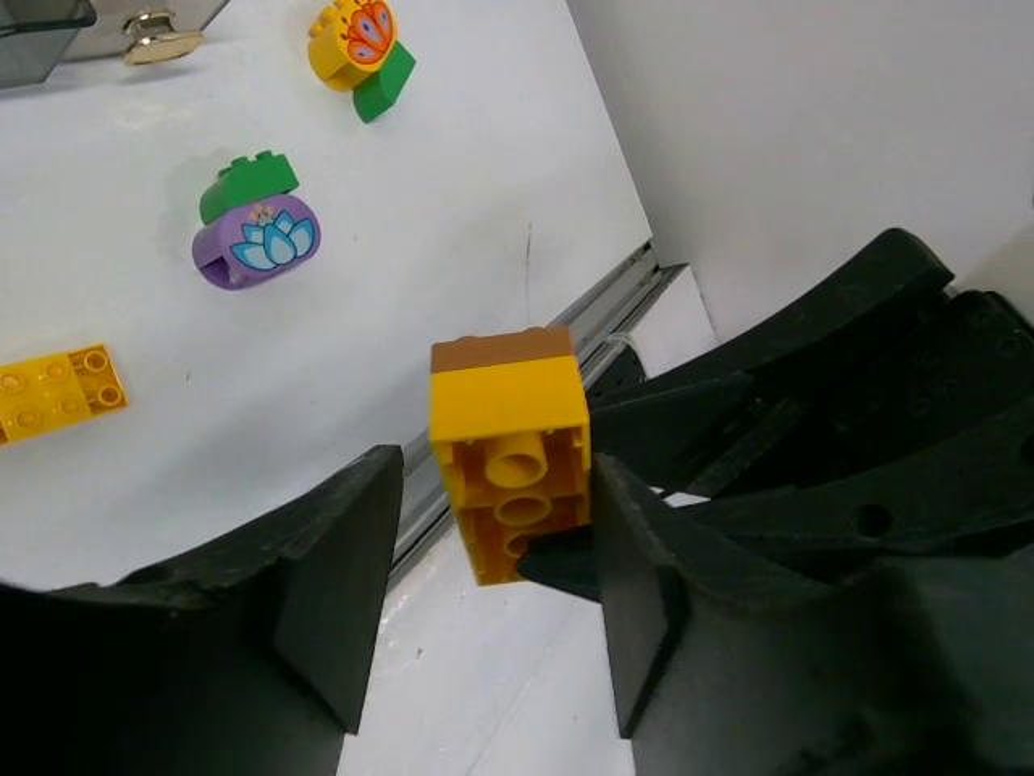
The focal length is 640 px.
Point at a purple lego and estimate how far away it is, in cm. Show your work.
Location: (264, 238)
Opposite edges: (197, 267), (314, 215)
Apparent size = √((314 − 197)² + (267 − 215)²) = 128 px
Physical size ≈ 6.9 cm
Depth = focal length × physical size / apparent size = 640 × 6.9 / 128 = 34.5 cm
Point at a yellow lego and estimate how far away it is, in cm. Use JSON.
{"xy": [508, 396], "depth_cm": 13.0}
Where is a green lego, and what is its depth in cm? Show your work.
Location: (264, 177)
Opposite edges: (200, 199), (289, 164)
Apparent size = √((289 − 200)² + (199 − 164)²) = 96 px
Physical size ≈ 5.1 cm
Depth = focal length × physical size / apparent size = 640 × 5.1 / 96 = 34.0 cm
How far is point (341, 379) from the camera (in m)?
0.400
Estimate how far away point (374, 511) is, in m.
0.124
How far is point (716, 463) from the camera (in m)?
0.197
